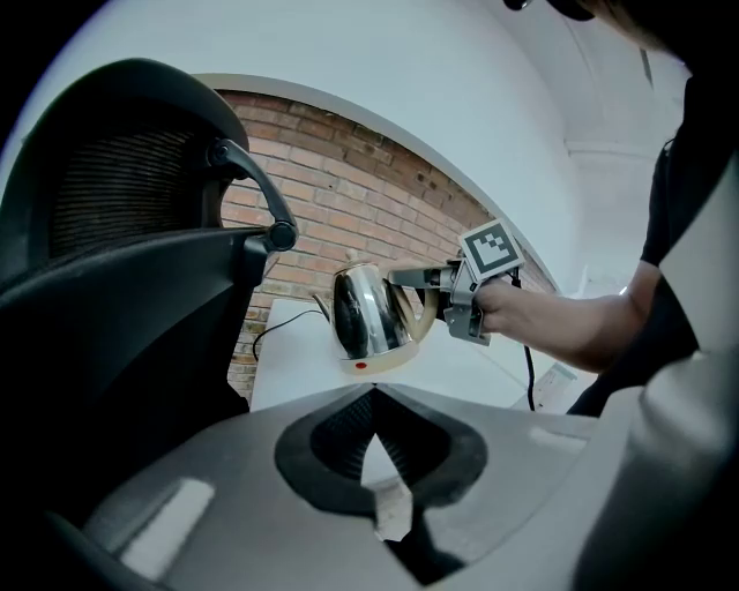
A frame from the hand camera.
Q1. Depth order question: does the spot at (336,141) come after the spot at (464,218) going away from the camera?
A1. No.

Q2. depth from camera for the spot at (535,266)
In centimetres, please.
A2. About 143.1 centimeters.

Q3. From where this photo was taken, how far away is the spot at (435,223)? In centimetres, please.
A3. About 77.2 centimeters.

